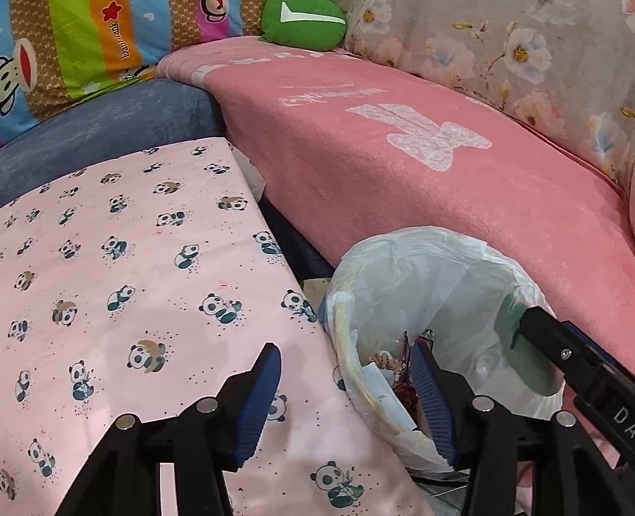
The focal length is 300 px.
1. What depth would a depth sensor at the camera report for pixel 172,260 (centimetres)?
roughly 27.0 cm
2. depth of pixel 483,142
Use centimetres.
roughly 49.8 cm
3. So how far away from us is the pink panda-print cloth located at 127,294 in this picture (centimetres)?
roughly 23.6 cm
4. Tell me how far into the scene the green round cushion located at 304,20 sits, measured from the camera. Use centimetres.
roughly 89.8 cm
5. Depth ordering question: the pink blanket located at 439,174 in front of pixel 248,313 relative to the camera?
nope
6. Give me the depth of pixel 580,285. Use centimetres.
roughly 27.1 cm
